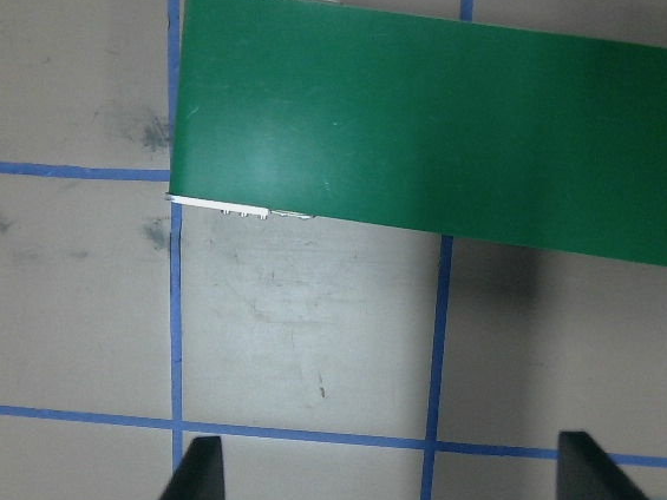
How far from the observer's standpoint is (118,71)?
0.476 meters

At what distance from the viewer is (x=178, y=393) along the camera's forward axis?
52.3 centimetres

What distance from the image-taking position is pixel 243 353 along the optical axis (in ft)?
1.672

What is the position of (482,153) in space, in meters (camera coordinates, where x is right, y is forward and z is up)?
(0.108, 0.393, 0.070)

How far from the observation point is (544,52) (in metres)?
0.380

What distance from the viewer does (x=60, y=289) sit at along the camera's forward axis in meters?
0.515

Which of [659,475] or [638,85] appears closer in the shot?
[638,85]

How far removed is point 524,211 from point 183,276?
0.301 metres

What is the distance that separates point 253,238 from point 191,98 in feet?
0.451

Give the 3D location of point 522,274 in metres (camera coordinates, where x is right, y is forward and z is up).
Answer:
(0.165, 0.474, -0.021)

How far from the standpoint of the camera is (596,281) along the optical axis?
46.8 centimetres

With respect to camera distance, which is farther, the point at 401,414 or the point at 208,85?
the point at 401,414

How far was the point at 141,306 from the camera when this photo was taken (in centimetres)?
51.1

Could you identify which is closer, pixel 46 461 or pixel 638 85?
pixel 638 85

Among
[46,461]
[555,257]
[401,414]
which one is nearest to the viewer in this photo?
[555,257]

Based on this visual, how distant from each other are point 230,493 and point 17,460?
218 mm

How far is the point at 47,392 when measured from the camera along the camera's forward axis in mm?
535

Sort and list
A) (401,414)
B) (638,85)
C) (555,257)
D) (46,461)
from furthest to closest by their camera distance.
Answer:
(46,461) → (401,414) → (555,257) → (638,85)

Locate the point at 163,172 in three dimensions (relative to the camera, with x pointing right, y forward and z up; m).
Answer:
(-0.151, 0.487, 0.069)

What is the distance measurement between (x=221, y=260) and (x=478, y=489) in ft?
1.058

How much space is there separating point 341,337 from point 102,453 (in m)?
0.267

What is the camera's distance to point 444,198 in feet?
1.308

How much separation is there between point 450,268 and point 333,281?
0.104 metres
